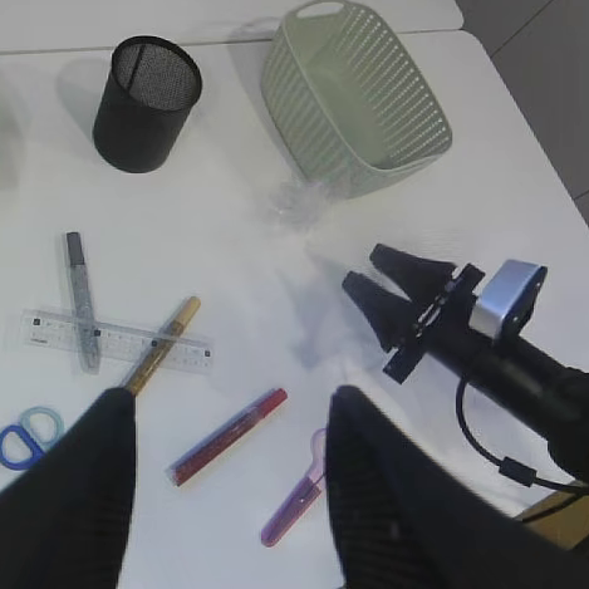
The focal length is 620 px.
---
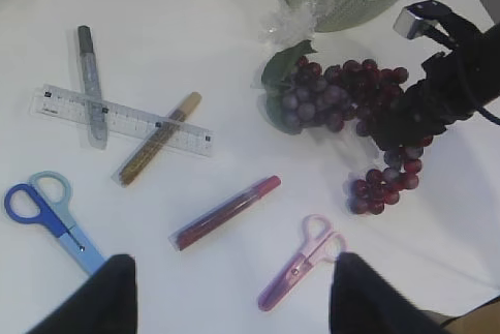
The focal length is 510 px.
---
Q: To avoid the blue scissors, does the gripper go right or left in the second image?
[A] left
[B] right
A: B
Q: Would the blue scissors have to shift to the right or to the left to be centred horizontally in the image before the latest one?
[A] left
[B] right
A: B
